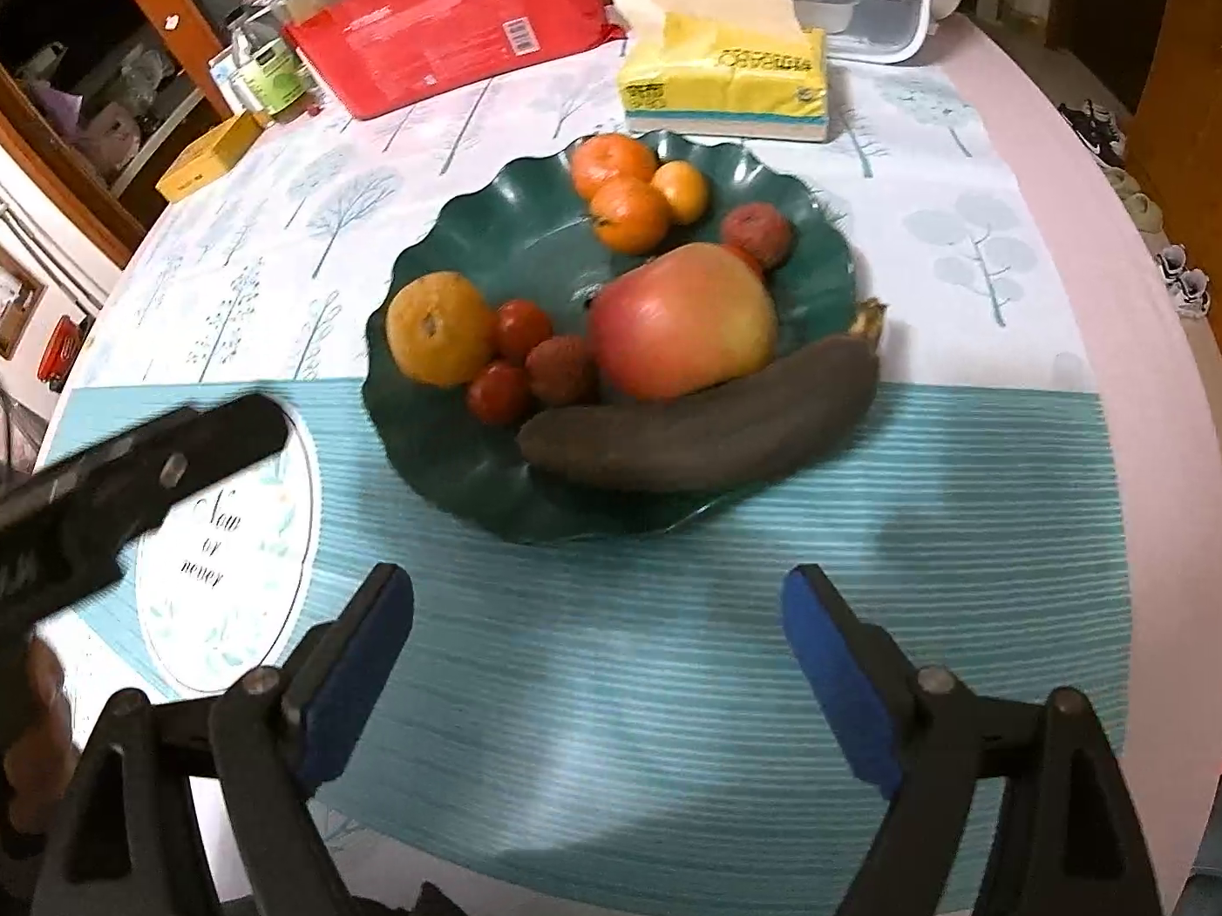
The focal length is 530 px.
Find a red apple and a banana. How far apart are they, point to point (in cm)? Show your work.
Red apple: pixel (689, 322), depth ~ 17.5 cm
Banana: pixel (756, 427), depth ~ 16.6 cm
Offset in the image plane ~ 4.1 cm
Depth offset = 17.5 - 16.6 = 0.9 cm
Total distance = sqrt(offset in the image plane**2 + depth offset**2) = sqrt(4.1**2 + 0.9**2) = 4.2 cm
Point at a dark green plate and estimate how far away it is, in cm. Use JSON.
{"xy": [519, 239], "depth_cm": 29.6}
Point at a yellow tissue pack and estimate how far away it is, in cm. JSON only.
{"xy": [723, 57], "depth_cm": 26.3}
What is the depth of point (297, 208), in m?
0.416
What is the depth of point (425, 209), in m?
0.349
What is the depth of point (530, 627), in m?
0.203
